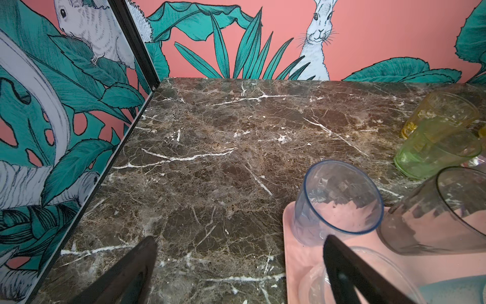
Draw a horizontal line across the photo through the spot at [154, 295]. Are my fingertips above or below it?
Above.

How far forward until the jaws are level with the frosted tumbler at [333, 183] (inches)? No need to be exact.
5 in.

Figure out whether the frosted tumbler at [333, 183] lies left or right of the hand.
Right.

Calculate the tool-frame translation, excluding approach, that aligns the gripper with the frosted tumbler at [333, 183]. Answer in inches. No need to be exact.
Right by 5 in, down by 2 in.

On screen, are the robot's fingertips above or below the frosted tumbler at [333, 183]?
Below.

